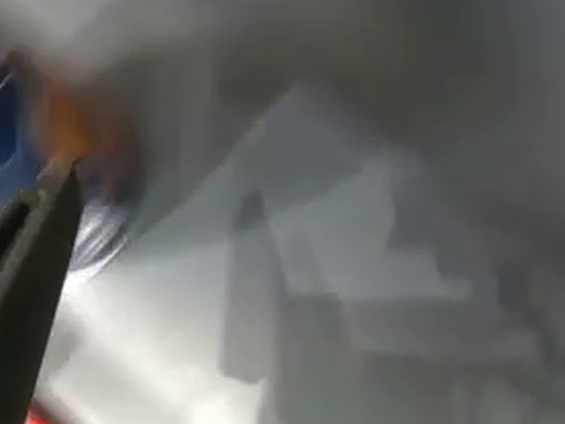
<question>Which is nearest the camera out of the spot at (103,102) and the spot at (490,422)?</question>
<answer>The spot at (490,422)</answer>
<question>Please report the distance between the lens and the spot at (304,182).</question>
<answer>25.1 centimetres</answer>
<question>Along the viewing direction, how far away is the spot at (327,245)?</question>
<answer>24.4 centimetres</answer>
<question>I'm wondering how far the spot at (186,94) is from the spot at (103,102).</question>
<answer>3.3 centimetres</answer>
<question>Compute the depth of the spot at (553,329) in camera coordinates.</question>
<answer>23.3 centimetres</answer>
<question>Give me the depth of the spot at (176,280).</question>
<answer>24.2 centimetres</answer>
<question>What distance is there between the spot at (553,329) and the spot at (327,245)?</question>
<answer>8.5 centimetres</answer>
